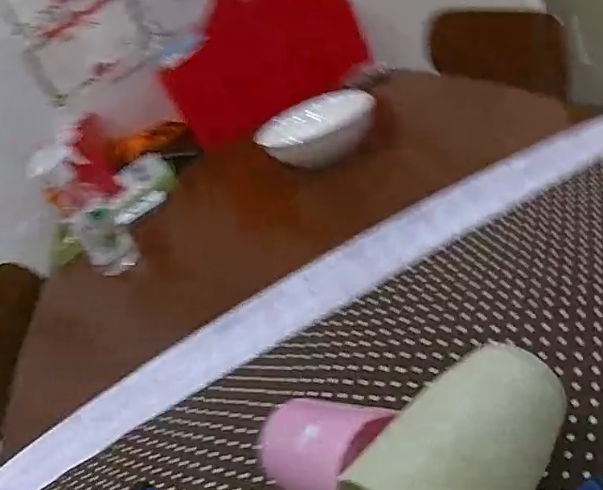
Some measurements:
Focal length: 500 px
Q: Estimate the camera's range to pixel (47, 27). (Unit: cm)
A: Approximately 96 centimetres.
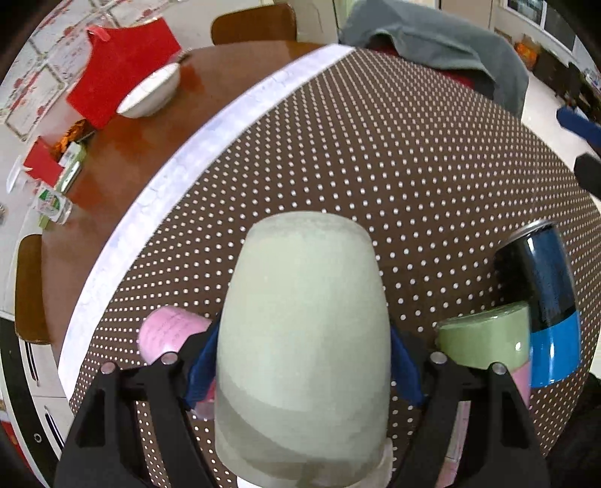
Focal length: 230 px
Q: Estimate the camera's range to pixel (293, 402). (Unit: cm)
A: Approximately 6 centimetres.
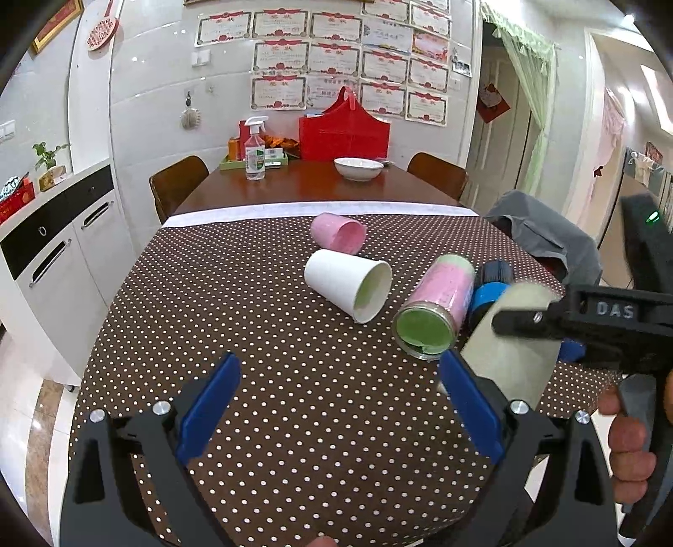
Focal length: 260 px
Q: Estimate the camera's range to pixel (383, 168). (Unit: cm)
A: Approximately 103 centimetres.
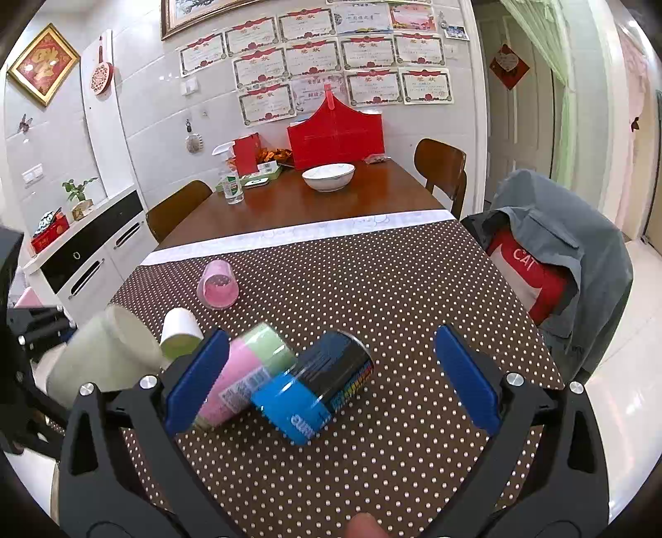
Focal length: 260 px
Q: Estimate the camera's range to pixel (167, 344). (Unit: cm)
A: Approximately 25 centimetres.
